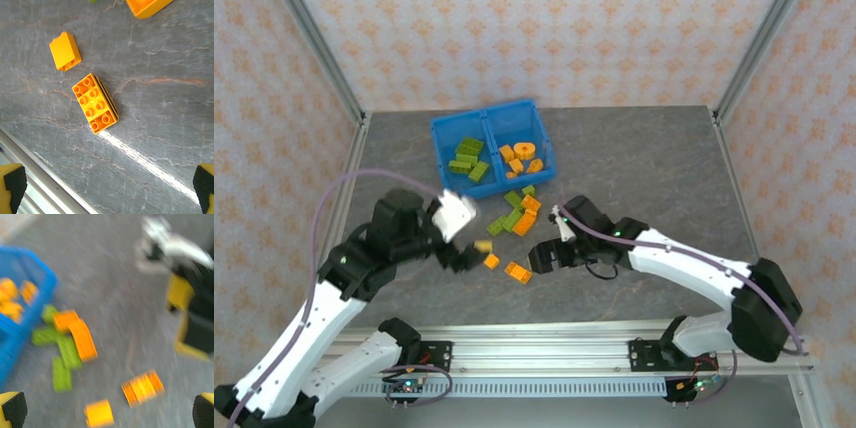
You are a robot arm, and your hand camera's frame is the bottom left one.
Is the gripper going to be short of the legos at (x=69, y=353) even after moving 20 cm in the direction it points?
yep
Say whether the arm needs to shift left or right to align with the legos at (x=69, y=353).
My answer: left.
